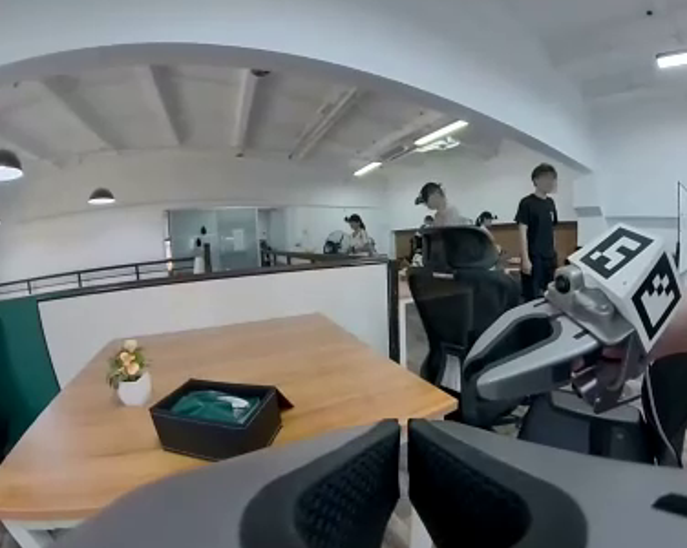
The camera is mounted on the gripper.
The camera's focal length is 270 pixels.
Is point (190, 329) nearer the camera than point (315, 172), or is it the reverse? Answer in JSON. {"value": "point (190, 329)"}
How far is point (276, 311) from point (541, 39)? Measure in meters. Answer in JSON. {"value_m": 3.71}
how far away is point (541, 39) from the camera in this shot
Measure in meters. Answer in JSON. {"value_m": 1.97}
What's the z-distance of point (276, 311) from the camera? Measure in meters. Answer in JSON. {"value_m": 1.41}
